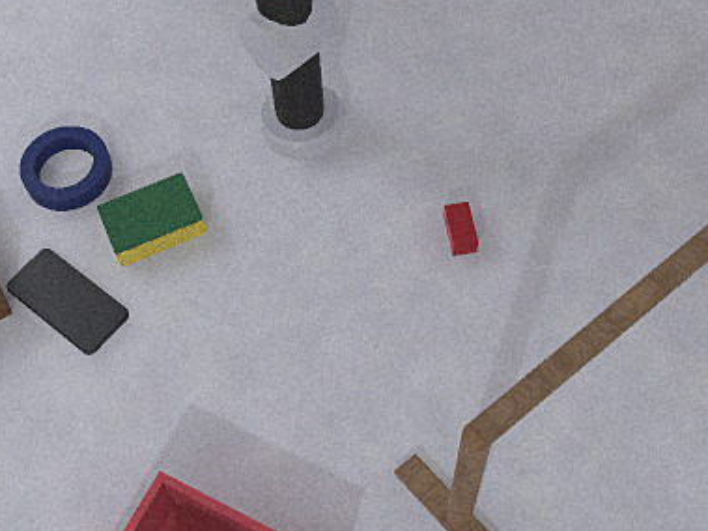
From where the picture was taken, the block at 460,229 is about 118.5 cm away.
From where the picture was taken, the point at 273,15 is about 108.8 cm away.
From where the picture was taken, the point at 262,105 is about 127.1 cm away.
